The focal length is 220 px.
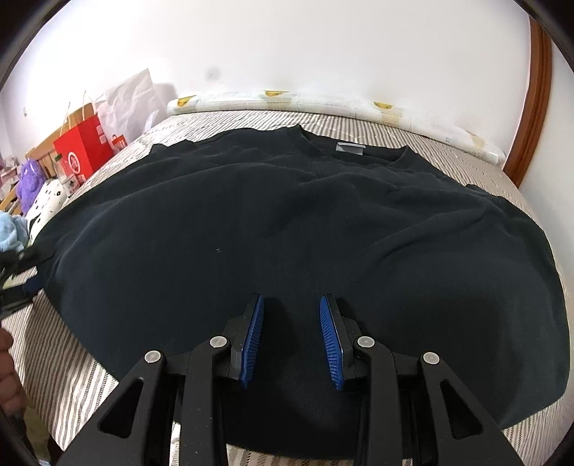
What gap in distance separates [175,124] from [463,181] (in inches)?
22.46

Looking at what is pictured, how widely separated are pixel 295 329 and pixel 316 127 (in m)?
0.341

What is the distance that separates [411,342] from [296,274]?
0.242ft

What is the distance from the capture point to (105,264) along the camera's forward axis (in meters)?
0.118

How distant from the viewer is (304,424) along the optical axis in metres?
0.071

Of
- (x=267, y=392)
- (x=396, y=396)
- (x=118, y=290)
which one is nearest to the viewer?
(x=396, y=396)

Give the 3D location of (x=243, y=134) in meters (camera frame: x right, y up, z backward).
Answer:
(-0.058, 0.138, -0.251)

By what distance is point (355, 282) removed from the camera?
118 mm

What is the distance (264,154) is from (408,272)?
0.182m

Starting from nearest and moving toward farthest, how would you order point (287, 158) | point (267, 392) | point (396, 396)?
point (396, 396) < point (267, 392) < point (287, 158)

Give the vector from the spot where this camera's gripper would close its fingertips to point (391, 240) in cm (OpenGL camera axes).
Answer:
(6.6, 3.8, -0.4)

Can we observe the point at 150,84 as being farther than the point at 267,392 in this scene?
Yes

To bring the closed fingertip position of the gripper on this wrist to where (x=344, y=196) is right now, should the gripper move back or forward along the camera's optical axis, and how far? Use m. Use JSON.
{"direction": "forward", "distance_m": 0.027}

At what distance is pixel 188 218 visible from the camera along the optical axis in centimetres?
14.0

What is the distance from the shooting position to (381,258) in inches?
4.95

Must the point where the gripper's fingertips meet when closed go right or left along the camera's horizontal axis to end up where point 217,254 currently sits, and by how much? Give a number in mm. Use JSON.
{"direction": "left", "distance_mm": 44}

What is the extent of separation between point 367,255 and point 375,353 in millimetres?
70

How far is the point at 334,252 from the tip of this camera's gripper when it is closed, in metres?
0.041

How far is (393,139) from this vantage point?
0.334 m

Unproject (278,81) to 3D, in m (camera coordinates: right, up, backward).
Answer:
(-0.022, 0.362, -0.396)

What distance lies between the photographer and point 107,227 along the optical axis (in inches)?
5.31

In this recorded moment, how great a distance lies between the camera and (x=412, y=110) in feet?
1.222

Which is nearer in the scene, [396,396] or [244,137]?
[396,396]

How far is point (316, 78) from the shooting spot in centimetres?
37.7

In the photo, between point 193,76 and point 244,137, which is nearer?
point 244,137

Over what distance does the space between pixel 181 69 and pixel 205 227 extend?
553mm

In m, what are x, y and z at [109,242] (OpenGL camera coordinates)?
(-0.137, 0.001, -0.128)
